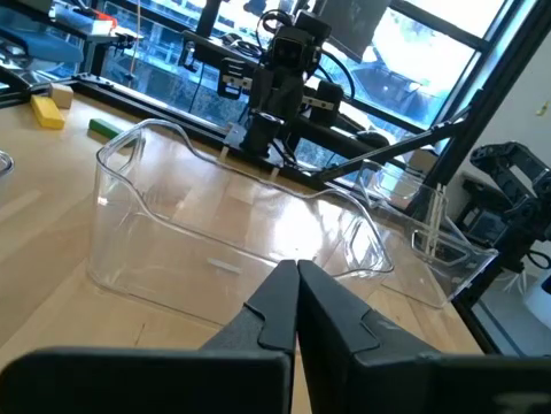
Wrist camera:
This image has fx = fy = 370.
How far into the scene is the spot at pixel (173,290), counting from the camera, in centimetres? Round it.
About 33 centimetres from the camera.
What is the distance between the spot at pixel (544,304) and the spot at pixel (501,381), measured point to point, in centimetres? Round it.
About 378 centimetres, straight-line.
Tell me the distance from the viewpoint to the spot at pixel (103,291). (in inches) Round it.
The depth is 12 inches.
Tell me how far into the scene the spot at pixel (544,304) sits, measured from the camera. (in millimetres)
3048 millimetres, roughly.
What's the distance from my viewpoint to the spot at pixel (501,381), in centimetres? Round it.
4 centimetres, roughly.
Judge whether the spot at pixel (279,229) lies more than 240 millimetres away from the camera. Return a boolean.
true
